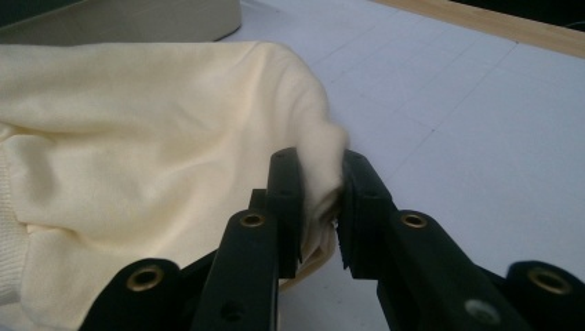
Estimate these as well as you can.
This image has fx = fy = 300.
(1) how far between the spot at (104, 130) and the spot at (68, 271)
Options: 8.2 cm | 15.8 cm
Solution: 8.2 cm
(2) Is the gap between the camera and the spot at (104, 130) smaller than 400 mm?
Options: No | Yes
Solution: Yes
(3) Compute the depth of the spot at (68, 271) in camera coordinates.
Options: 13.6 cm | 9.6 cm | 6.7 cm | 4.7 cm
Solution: 13.6 cm
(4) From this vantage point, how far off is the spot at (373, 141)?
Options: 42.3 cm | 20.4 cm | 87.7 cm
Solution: 20.4 cm
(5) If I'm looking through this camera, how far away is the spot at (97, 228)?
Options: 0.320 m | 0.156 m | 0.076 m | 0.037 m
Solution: 0.156 m
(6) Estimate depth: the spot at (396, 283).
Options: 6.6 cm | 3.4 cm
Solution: 6.6 cm
